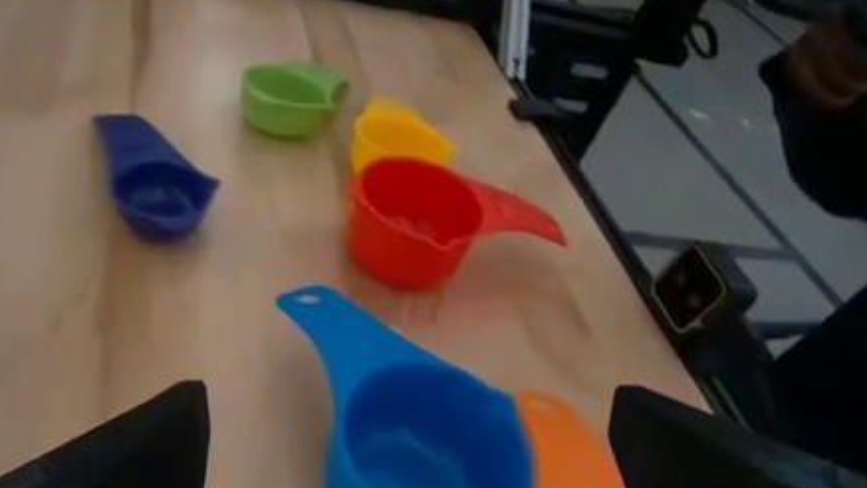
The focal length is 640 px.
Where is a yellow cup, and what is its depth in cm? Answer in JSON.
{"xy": [393, 131], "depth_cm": 43.6}
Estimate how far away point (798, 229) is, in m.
2.069
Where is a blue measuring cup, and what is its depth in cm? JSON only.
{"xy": [159, 189], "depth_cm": 35.6}
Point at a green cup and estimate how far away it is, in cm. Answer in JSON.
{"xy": [288, 90], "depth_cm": 45.3}
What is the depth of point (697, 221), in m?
1.967
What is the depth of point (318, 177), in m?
0.422
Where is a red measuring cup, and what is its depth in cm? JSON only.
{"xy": [421, 211], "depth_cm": 39.3}
